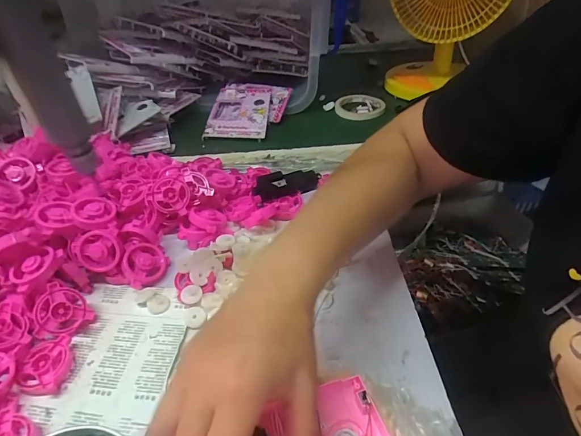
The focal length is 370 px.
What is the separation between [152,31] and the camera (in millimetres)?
705

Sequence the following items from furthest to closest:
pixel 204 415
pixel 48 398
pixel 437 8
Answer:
pixel 437 8 → pixel 48 398 → pixel 204 415

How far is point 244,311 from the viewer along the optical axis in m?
0.23

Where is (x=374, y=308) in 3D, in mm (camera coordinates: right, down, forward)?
(92, 98, 406)

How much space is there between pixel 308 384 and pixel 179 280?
24.7 cm

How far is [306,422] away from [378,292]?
8.36 inches

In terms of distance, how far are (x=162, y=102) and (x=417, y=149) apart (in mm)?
539

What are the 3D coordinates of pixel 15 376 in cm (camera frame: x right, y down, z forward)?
(-25.6, 14.8, 34.6)

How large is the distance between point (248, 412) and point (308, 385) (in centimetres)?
4.8

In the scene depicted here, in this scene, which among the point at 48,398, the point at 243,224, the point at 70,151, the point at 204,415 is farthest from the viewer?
the point at 243,224

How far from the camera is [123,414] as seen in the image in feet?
1.08

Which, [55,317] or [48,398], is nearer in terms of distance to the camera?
[48,398]

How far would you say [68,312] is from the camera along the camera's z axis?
1.293 feet

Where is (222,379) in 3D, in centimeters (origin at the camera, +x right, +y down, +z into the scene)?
(-3.7, 8.8, 20.3)

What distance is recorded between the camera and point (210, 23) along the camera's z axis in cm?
73.1

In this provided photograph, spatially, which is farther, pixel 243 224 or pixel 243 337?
pixel 243 224

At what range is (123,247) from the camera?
0.44 meters

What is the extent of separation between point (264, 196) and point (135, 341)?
246 mm

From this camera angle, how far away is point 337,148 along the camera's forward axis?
2.038 ft

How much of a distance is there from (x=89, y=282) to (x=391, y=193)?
1.169 ft

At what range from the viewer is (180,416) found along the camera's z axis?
21.0cm

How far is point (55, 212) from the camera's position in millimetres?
436

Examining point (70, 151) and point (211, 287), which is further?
point (211, 287)
